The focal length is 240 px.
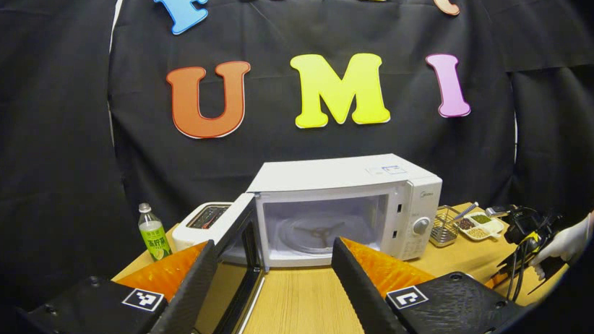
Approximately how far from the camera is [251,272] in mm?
435

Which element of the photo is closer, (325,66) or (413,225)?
(413,225)

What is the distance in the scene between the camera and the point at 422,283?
7.8 centimetres

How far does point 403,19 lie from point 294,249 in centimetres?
98.8

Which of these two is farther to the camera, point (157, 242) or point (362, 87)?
point (362, 87)

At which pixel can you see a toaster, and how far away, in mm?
[202, 219], 449 mm

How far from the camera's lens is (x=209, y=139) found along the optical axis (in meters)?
0.72

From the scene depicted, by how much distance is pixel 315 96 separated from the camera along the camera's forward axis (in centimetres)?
72.9

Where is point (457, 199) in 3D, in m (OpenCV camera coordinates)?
(0.676, 0.172, 0.795)

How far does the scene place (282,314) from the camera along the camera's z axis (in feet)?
1.13

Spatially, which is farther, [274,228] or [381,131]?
[381,131]

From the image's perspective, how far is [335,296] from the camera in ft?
1.27

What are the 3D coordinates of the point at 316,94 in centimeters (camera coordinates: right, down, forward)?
(6.9, -27.1, 72.8)

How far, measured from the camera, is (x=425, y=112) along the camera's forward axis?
72.5 cm

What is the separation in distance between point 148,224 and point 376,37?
38.23 inches

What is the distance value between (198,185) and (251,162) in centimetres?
20.9

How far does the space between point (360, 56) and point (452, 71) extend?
0.40 m

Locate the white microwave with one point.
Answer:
(347, 202)

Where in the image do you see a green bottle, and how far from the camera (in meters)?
(153, 233), 0.431 meters

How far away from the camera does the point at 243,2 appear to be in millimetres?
623
